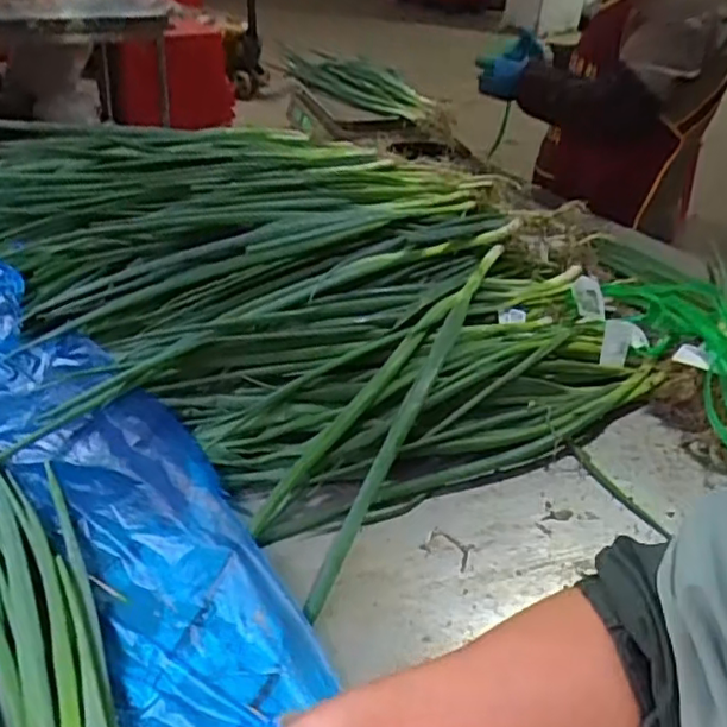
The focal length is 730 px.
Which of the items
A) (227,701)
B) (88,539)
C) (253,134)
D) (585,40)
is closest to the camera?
(227,701)

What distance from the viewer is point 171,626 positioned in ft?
1.947

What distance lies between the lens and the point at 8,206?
0.911 meters

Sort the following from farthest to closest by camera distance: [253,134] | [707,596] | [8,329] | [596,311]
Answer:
[253,134] → [596,311] → [8,329] → [707,596]

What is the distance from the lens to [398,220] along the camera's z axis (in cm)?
97.4

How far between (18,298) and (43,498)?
0.315m

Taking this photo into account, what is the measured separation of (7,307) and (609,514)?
716 mm

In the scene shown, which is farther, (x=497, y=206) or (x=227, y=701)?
(x=497, y=206)

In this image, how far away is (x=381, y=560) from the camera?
667mm

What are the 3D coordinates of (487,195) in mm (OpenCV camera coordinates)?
(190, -258, 1113)

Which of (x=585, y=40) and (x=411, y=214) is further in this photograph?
(x=585, y=40)

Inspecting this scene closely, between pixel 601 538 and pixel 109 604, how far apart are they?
0.461 metres

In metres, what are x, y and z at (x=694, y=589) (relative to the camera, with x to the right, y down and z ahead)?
(0.152, 0.104, 0.335)

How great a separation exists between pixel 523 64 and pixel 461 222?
49.8 cm

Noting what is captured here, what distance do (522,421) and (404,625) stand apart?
0.292 m

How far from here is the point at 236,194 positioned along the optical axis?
94.0 centimetres

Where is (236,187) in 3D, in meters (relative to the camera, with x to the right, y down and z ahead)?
(-0.166, -0.231, 0.950)

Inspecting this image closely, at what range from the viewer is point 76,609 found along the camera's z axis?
1.903ft

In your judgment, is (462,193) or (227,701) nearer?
(227,701)

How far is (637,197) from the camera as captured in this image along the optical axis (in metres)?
1.417

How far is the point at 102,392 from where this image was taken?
2.274 ft

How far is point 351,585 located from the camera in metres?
0.640

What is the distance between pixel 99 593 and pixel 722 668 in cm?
48.1
